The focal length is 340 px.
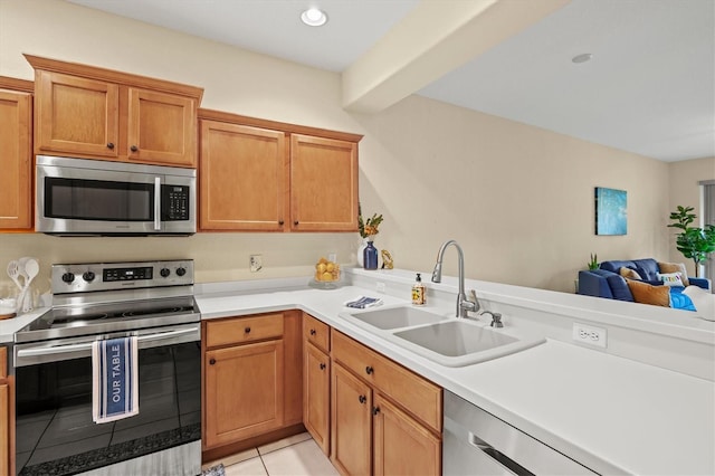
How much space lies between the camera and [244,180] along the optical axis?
232cm

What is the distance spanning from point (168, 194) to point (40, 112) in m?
0.68

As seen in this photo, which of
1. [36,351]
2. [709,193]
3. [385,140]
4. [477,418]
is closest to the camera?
[477,418]

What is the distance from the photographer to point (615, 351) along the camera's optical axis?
1221 millimetres

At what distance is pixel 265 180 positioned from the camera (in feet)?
7.84

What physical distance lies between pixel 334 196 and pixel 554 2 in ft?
5.53

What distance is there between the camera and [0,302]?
174 centimetres

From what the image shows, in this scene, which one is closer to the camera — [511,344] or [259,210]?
[511,344]

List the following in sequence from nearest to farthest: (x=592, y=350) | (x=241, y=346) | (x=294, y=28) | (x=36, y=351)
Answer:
(x=592, y=350) < (x=36, y=351) < (x=241, y=346) < (x=294, y=28)

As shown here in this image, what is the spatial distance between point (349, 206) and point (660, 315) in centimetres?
193

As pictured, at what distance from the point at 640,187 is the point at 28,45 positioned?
7.79 metres

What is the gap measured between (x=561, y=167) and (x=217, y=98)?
4.34 metres

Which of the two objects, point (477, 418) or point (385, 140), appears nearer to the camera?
point (477, 418)

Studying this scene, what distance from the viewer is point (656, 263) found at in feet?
18.2

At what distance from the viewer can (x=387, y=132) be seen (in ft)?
10.6

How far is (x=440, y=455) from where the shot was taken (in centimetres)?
110

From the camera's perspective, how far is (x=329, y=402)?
1846mm

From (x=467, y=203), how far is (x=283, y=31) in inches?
95.7

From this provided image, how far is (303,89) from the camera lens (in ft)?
9.37

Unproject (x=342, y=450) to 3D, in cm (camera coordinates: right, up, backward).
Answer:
(-8, -106, -172)

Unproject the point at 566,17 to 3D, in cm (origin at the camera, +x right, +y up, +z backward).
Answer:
(135, 142, -222)

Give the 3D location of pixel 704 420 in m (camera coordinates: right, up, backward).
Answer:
(0.84, -0.44, -0.83)
